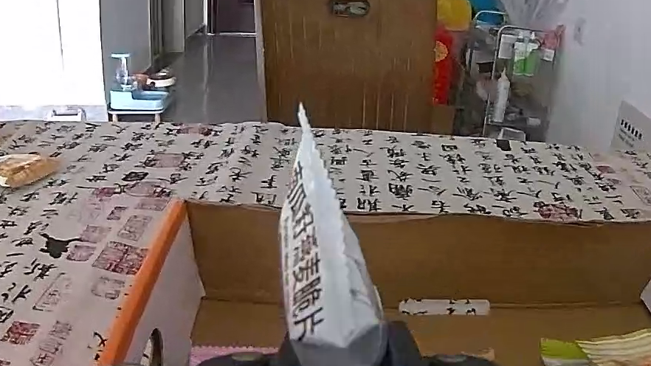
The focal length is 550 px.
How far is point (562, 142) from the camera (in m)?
1.907
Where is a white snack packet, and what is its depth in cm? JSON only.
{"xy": [330, 298], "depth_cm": 11.1}
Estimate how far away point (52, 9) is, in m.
2.325
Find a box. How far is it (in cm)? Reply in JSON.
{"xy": [547, 278], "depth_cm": 33.8}
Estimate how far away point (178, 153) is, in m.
0.530
